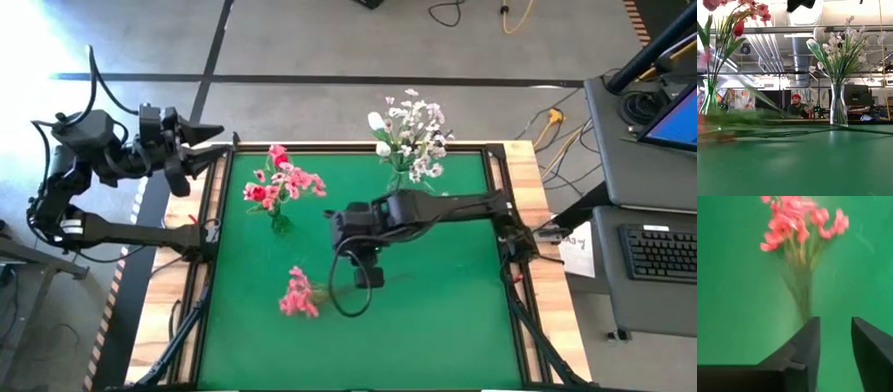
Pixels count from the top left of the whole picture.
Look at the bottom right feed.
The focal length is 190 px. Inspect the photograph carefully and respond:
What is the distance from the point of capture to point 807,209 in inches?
13.95

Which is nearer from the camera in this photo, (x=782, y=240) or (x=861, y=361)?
(x=861, y=361)

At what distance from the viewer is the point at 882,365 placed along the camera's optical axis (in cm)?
6.4

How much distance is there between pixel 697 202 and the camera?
38.3 centimetres

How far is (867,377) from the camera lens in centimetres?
7.8

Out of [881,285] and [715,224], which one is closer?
[881,285]

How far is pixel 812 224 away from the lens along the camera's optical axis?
0.35m

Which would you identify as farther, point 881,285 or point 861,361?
point 881,285

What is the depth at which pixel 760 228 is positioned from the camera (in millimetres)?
362

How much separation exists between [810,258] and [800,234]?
0.158 feet

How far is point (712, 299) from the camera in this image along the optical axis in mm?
363

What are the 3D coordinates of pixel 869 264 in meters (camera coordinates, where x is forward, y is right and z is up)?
(0.331, 0.137, 0.055)

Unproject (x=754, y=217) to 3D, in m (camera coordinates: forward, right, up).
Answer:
(0.366, -0.073, 0.143)

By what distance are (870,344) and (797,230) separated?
313 millimetres

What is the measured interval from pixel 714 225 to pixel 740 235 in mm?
52

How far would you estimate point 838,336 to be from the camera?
32.8cm

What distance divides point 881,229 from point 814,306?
7.52 inches

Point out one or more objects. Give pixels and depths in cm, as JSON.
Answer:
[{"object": "pink flower", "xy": [800, 220], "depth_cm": 35.4}]
